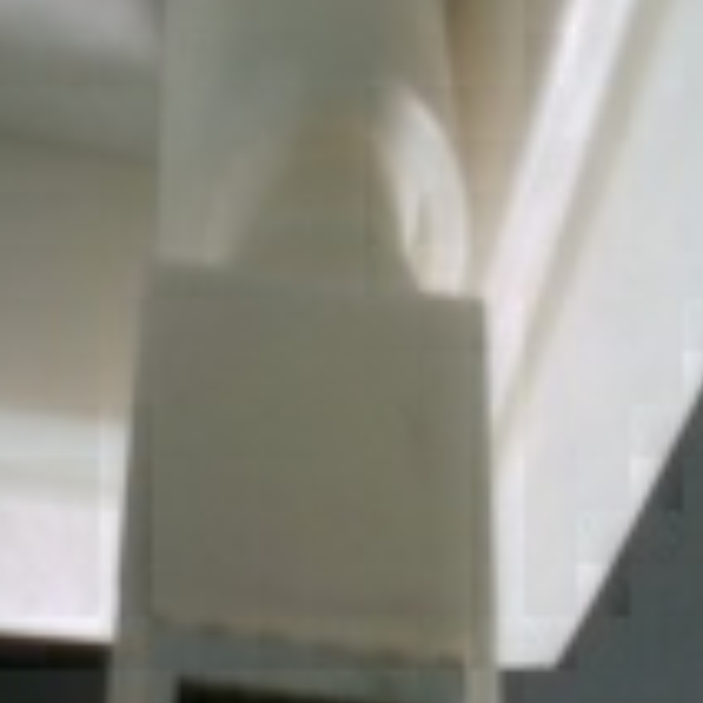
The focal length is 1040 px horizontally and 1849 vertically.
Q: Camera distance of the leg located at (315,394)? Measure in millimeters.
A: ~90mm
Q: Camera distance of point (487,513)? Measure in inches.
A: ~3.5in
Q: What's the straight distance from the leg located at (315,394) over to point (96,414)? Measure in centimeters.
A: ~4.3cm
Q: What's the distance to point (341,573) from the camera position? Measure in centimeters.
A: ~8.5cm
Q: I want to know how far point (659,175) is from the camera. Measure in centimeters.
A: ~11.2cm
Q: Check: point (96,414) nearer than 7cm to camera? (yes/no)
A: no
